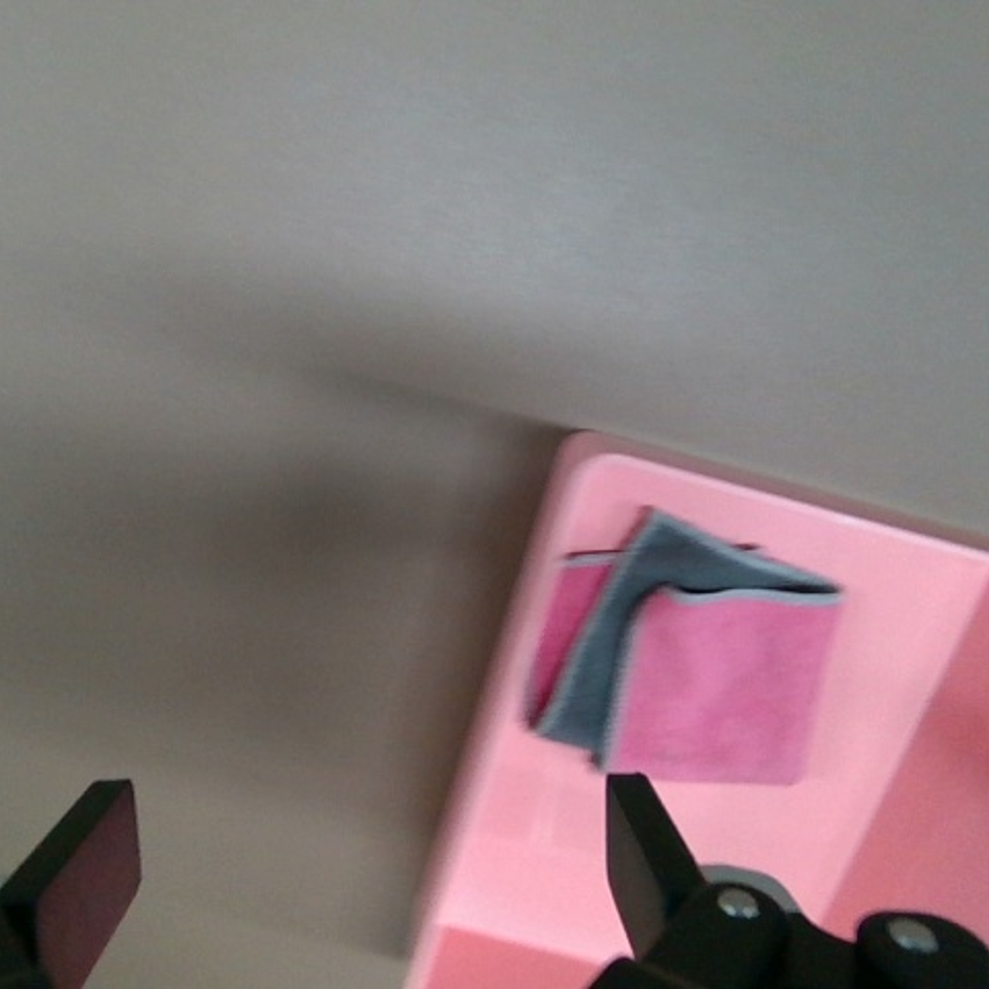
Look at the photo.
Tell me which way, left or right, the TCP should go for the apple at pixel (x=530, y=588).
I don't see the apple anywhere in the frame.

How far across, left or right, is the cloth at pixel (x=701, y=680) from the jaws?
right 15.5cm

